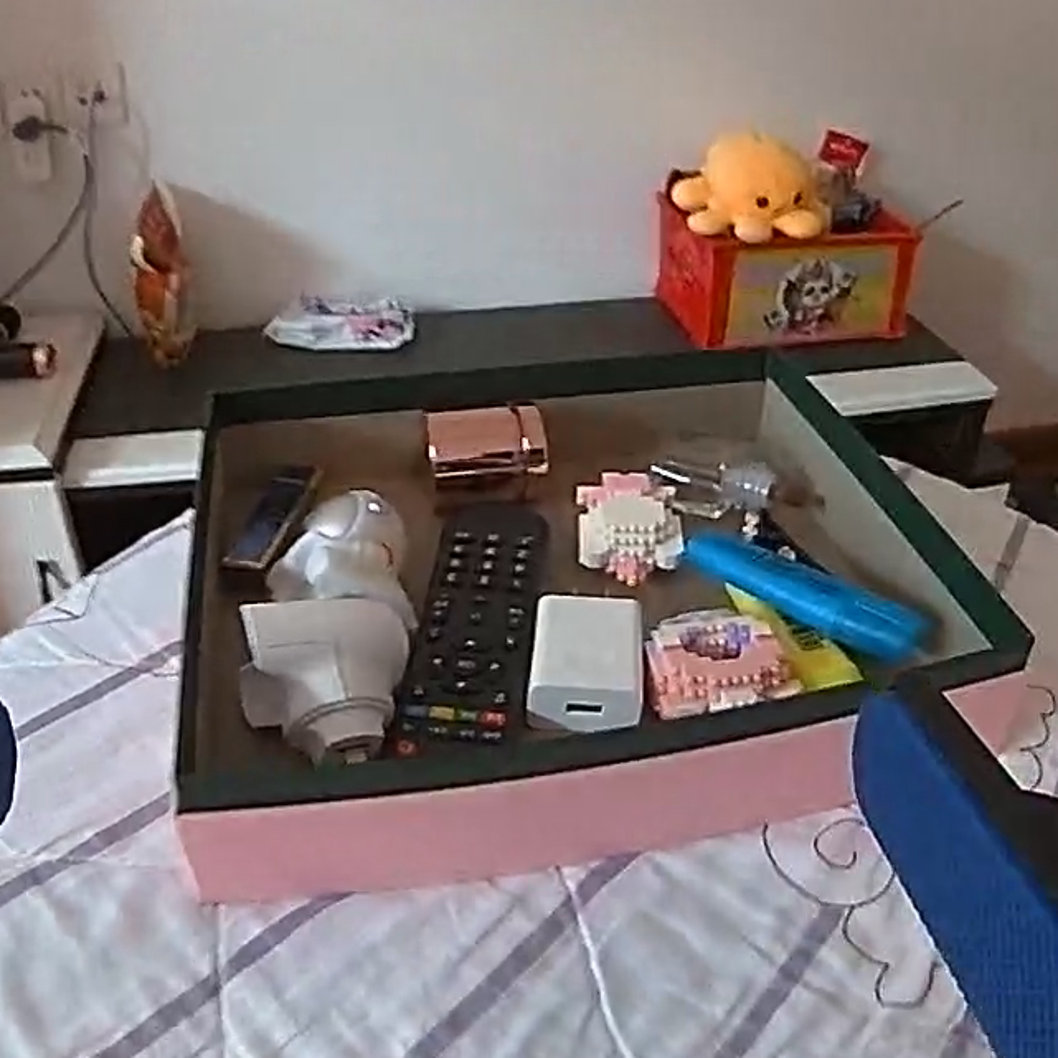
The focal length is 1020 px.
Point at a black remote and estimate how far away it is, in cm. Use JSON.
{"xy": [471, 659], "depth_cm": 35.7}
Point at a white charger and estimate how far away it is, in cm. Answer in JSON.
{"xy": [581, 636], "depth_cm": 35.5}
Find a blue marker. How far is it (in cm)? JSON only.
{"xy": [847, 614], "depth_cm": 34.6}
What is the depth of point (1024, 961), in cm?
6.8
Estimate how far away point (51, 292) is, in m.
1.34
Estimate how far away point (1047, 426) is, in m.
1.71
